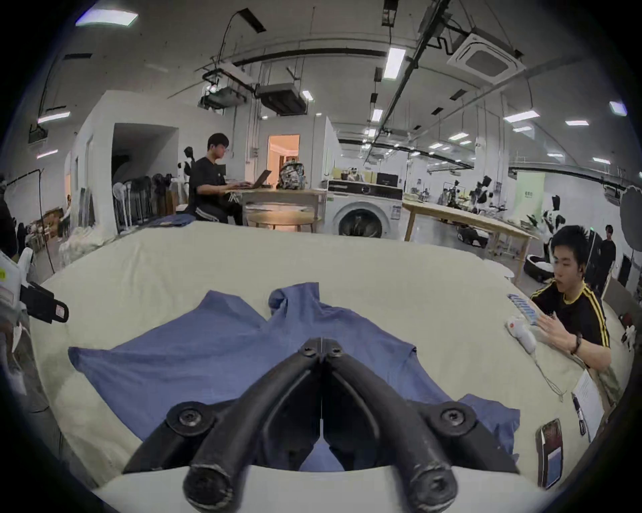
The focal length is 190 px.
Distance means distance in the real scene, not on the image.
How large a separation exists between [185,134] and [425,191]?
8801 millimetres

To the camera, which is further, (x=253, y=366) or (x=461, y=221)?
(x=461, y=221)

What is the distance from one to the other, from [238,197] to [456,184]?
6.555m

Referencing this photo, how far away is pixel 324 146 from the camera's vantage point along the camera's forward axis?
569.6 cm

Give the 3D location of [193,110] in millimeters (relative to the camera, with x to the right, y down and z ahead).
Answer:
(-3519, -4055, 3412)

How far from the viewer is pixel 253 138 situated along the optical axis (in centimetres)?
533.3

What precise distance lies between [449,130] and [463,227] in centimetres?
548.1

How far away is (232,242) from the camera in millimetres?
757

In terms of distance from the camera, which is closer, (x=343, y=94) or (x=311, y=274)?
(x=311, y=274)

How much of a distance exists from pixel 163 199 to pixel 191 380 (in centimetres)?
505.3

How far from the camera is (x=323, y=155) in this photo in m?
5.787

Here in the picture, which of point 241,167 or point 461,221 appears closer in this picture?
point 461,221

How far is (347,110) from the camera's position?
654.6 centimetres

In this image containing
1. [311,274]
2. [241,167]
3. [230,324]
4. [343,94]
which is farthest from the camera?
[343,94]

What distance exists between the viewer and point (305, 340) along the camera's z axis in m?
0.325

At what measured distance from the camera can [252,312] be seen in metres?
0.367

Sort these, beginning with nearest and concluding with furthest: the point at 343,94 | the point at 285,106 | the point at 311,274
1. the point at 311,274
2. the point at 285,106
3. the point at 343,94

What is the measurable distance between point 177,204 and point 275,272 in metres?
5.012

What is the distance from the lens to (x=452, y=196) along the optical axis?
5235 millimetres

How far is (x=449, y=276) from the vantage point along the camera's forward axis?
0.612m

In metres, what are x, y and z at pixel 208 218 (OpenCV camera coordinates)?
(-0.986, -0.328, 1.456)

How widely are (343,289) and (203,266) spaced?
449 millimetres

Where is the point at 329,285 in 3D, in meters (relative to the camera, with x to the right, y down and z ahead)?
(0.022, 0.079, 0.516)
